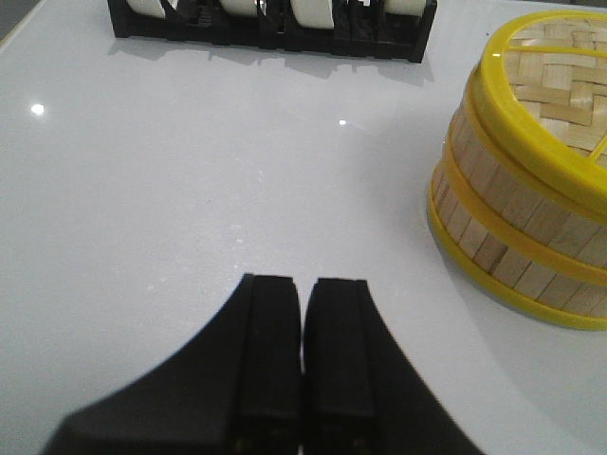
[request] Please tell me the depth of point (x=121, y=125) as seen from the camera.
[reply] 482 mm
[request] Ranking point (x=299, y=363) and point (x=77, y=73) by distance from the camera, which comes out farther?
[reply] Point (x=77, y=73)
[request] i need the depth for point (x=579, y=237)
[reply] 297 mm
